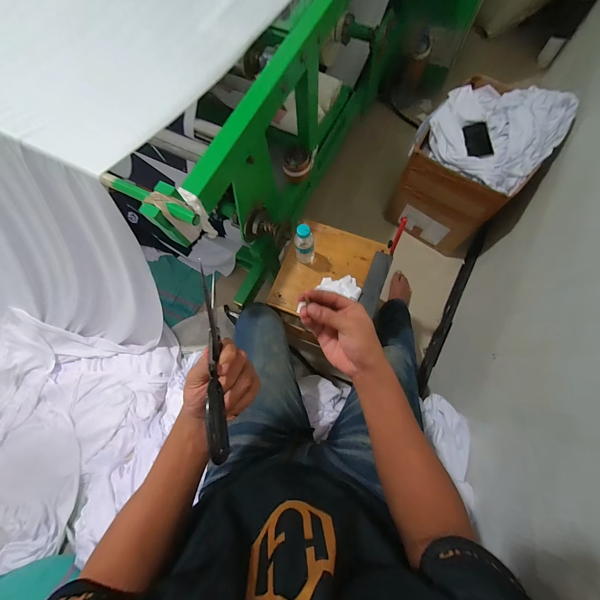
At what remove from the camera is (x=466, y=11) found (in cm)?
119.3

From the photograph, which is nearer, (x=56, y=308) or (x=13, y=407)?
(x=56, y=308)

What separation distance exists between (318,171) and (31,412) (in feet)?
5.078

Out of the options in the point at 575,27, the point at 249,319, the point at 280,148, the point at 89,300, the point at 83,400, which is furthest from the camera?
the point at 575,27

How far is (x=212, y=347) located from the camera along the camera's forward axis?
29.6 centimetres

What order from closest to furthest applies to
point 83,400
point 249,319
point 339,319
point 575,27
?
1. point 339,319
2. point 249,319
3. point 83,400
4. point 575,27

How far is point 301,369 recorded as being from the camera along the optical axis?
1081 millimetres

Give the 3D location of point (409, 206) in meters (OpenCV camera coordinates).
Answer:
(0.480, -0.408, 1.197)

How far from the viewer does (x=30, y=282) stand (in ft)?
3.188

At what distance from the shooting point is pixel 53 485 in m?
1.073

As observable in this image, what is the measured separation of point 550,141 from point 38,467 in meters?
2.264

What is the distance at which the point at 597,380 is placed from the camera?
0.427 meters

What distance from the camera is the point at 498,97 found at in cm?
101.8

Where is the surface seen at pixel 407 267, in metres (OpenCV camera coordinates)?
(0.531, -0.160, 1.352)

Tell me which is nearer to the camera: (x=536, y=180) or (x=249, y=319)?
(x=249, y=319)

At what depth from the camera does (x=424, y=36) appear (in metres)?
1.301

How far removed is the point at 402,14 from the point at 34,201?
1.652 m

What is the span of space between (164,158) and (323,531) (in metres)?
0.841

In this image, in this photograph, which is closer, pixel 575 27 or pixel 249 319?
pixel 249 319

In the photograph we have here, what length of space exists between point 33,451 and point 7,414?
21.5 centimetres

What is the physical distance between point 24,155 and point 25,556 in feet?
4.613

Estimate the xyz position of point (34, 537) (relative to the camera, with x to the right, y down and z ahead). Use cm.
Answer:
(-99.8, 89.5, 102.9)

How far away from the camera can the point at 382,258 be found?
2.353ft
